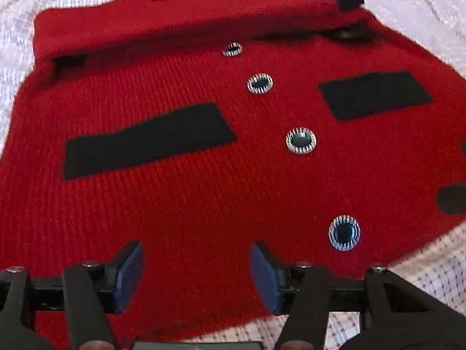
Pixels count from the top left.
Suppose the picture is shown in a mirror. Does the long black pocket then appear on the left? no
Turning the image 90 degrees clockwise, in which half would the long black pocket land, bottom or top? top
